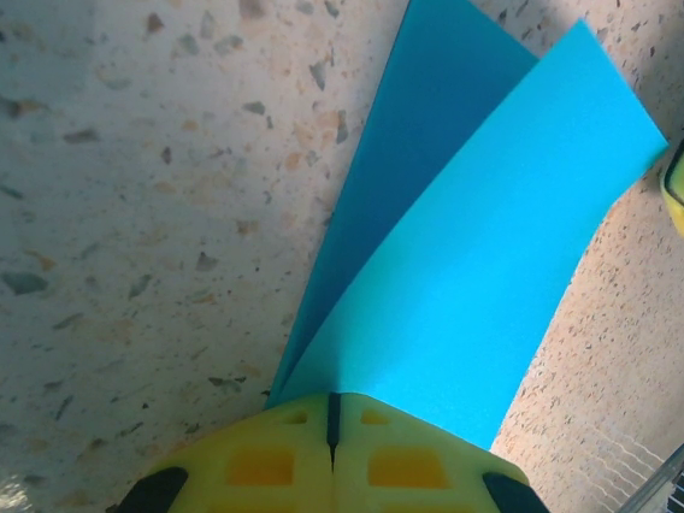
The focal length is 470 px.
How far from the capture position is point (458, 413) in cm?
13.1

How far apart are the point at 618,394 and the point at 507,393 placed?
13.0cm

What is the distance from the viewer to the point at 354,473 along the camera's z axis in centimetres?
6.2

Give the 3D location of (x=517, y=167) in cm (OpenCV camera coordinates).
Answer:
(3.7, -1.9, 9.9)

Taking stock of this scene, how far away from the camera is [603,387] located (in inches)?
8.57

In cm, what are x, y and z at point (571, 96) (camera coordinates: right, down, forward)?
(4.9, -3.4, 10.1)

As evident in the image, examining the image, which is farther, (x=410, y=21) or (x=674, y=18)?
(x=674, y=18)

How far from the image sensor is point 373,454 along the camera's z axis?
68mm

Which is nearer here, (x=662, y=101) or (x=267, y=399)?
(x=267, y=399)

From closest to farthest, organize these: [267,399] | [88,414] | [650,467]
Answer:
1. [88,414]
2. [267,399]
3. [650,467]

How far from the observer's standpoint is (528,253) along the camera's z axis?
0.387ft

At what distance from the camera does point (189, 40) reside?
0.051 meters

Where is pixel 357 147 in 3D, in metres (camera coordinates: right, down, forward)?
(0.002, -0.017, 0.072)

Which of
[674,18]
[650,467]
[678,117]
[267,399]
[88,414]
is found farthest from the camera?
[650,467]

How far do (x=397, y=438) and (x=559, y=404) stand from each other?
14.3 centimetres

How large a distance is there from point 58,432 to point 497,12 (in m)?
0.093

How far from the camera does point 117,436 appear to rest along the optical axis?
0.067 metres

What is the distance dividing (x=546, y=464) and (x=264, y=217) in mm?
201

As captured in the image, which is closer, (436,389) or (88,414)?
(88,414)

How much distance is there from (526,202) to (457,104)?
0.037 metres

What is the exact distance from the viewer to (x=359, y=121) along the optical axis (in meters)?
0.070

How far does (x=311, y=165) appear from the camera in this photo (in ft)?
0.224

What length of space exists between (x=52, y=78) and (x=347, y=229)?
0.151ft
